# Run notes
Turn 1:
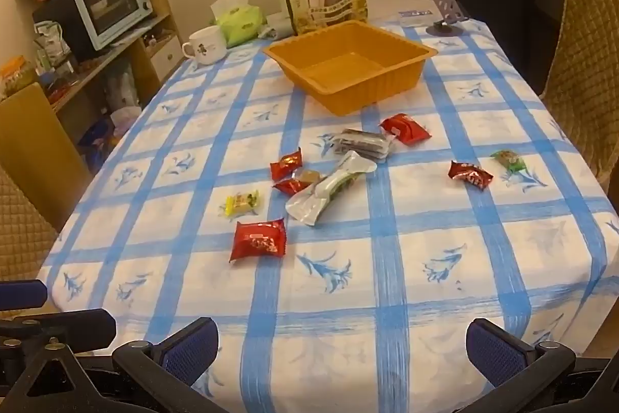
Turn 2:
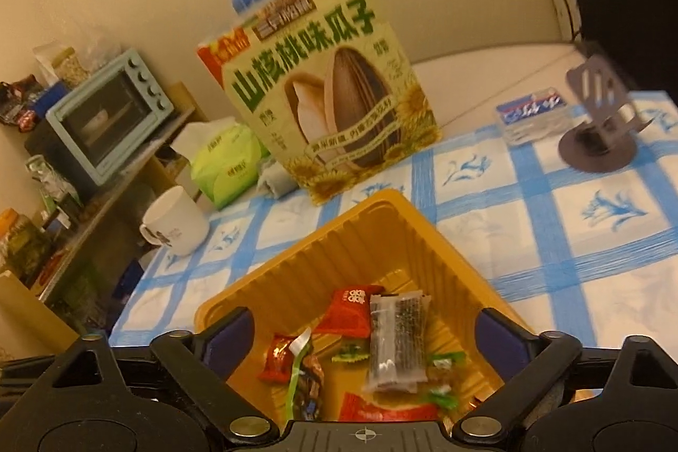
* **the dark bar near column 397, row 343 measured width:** 0.040 meters
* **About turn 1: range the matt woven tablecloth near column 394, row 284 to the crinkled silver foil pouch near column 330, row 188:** 0.138 meters
